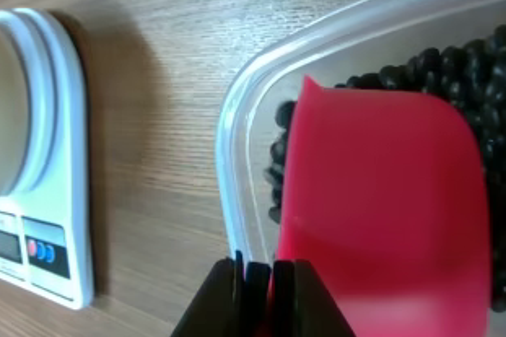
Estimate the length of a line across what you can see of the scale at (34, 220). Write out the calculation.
Actual size ~ 21.5 cm
Edge pixels: (27, 8), (37, 293)
Size in pixels = sqrt((37 - 27)**2 + (293 - 8)**2) = 285 px
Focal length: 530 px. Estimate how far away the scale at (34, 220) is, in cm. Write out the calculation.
Distance from the camera = focal length * actual size / size in pixels = 530 * 21.5 / 285 = 40.0 cm
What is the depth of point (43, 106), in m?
0.354
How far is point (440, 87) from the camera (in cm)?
17.7
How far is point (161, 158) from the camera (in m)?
0.330
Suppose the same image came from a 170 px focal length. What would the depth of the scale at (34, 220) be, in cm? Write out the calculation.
Distance from the camera = focal length * actual size / size in pixels = 170 * 21.5 / 285 = 12.8 cm
